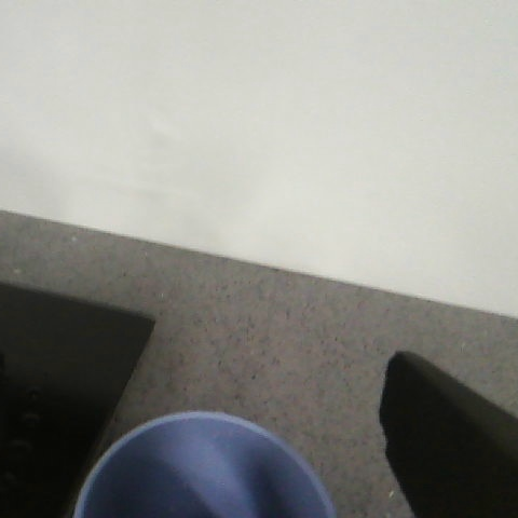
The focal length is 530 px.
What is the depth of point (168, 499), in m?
0.215
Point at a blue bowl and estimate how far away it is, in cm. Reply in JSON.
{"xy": [192, 464], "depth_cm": 20.8}
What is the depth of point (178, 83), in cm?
39.4
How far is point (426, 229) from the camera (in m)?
0.409
